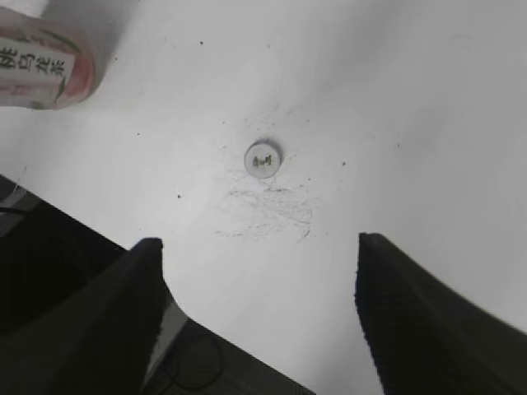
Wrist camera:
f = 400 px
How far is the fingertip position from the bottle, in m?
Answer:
0.213 metres
